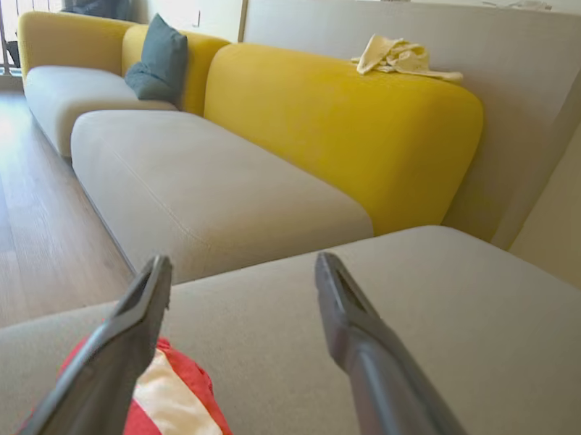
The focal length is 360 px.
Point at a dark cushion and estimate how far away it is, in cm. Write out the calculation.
Location: (156, 75)
Opposite edges: (146, 99), (179, 32)
Apparent span = √((179 − 146)² + (99 − 32)²) = 75 px
True span ≈ 31.2 cm
Depth = focal length × true span ÷ apparent span = 360 × 31.2 ÷ 75 = 149.8 cm
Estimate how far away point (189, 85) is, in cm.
153.9
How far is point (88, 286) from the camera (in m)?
0.989
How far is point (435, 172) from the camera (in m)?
0.836
